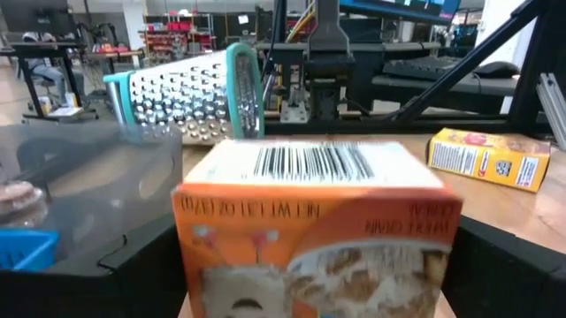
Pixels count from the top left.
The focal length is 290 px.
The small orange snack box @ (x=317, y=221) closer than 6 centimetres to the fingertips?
Yes.
